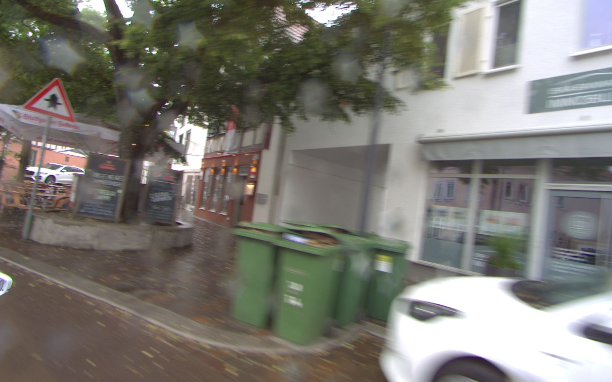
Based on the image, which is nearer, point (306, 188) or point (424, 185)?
point (424, 185)

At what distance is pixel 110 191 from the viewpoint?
6.47m

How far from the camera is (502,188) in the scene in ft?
35.8

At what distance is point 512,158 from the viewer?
576 cm

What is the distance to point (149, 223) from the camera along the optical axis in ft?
23.4

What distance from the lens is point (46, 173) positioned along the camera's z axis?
2190 centimetres

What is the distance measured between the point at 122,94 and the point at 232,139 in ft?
19.3

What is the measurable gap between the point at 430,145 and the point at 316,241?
4.69 m

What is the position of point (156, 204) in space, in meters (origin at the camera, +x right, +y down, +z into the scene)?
(-3.58, 0.11, 7.49)

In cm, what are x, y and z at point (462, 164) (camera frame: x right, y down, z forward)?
(367, -81, 746)

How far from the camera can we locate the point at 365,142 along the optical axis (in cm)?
844

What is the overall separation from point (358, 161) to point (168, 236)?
6.69 meters

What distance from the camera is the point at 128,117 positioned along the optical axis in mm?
7316

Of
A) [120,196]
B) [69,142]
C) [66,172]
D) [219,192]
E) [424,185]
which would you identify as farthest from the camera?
[66,172]

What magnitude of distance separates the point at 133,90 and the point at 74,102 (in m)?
2.06

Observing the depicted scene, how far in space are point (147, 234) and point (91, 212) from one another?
3.94ft

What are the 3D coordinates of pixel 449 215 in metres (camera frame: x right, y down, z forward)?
(3.16, 0.34, 6.97)

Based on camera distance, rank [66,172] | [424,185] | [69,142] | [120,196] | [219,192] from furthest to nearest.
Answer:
[66,172] → [219,192] → [69,142] → [424,185] → [120,196]

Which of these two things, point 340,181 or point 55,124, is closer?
point 55,124

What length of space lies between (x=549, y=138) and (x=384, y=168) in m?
6.27

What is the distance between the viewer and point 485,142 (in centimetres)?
614

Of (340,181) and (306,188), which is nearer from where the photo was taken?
(306,188)

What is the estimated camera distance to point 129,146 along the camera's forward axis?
7.29 meters
